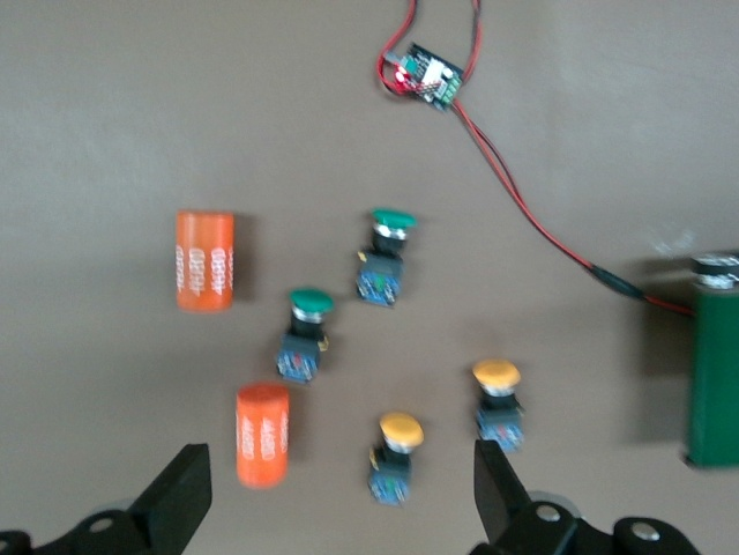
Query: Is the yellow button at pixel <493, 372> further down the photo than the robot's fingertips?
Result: No.
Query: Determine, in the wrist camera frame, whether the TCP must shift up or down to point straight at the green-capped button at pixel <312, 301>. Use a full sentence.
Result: Shift up, then it points at the green-capped button at pixel <312, 301>.
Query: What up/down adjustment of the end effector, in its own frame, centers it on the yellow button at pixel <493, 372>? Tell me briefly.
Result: It's 1.6 inches down.
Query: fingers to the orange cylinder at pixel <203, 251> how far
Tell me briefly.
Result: approx 9.8 inches
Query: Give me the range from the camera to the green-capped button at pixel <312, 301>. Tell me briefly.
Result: Looks like 15.1 inches.
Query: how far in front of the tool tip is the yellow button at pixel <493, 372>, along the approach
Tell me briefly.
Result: The yellow button at pixel <493, 372>: 9.2 inches.
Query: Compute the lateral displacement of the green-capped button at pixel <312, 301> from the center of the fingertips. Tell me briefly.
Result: Something like 1.7 inches to the left.
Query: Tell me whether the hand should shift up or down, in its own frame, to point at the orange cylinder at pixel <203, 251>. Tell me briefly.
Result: You'd move up.
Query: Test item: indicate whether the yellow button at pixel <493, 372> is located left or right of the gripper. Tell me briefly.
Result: Confirmed: right.
